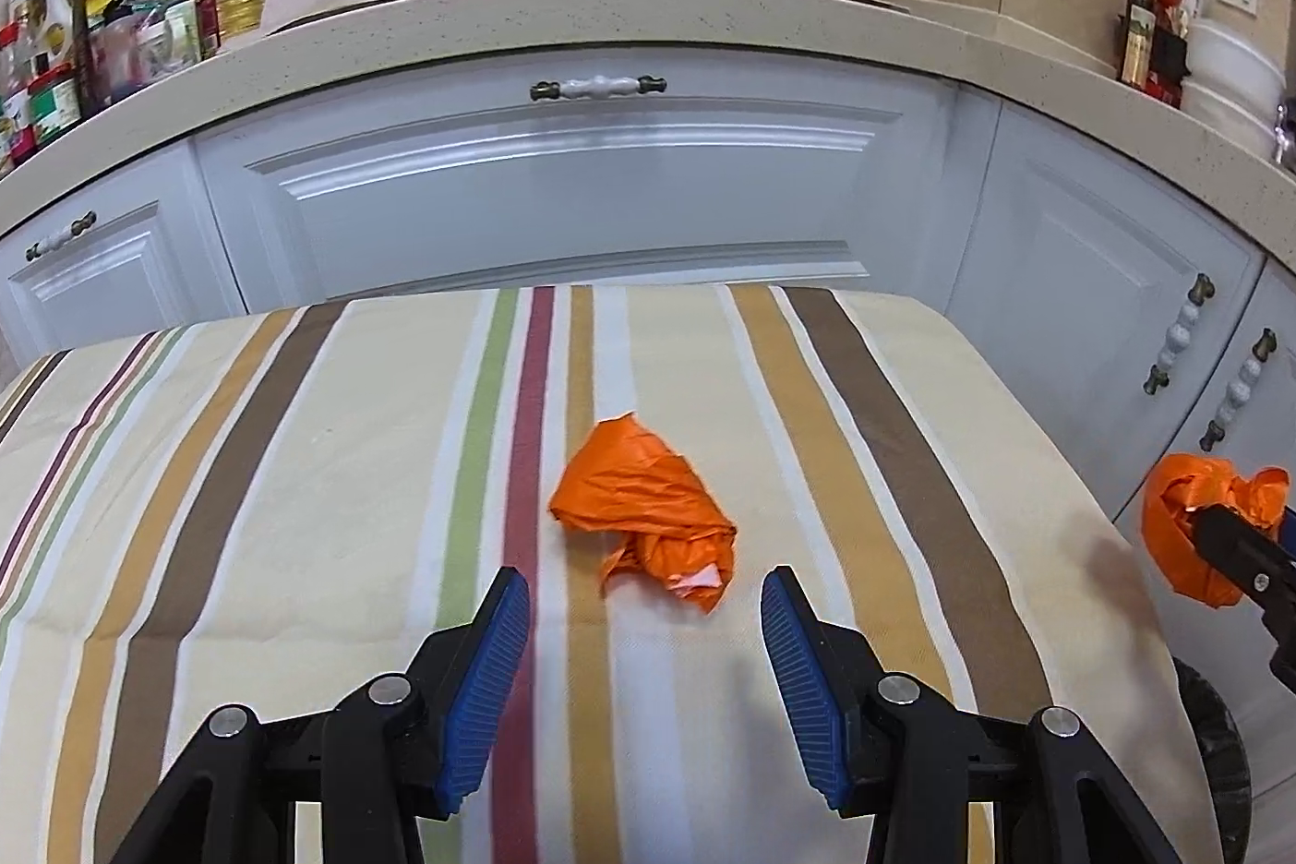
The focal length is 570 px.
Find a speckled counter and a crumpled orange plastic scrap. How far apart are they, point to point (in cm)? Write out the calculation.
Speckled counter: at (738, 19), depth ~ 38.9 cm
Crumpled orange plastic scrap: at (645, 515), depth ~ 15.0 cm
Offset in the image plane ~ 39.0 cm
Depth offset = 38.9 - 15.0 = 23.9 cm
Total distance = sqrt(offset in the image plane**2 + depth offset**2) = sqrt(39.0**2 + 23.9**2) = 45.7 cm
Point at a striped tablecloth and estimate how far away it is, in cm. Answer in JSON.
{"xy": [275, 490], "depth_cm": 19.1}
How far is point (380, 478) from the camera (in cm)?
19.9
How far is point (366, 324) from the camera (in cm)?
27.8
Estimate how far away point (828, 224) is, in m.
0.58
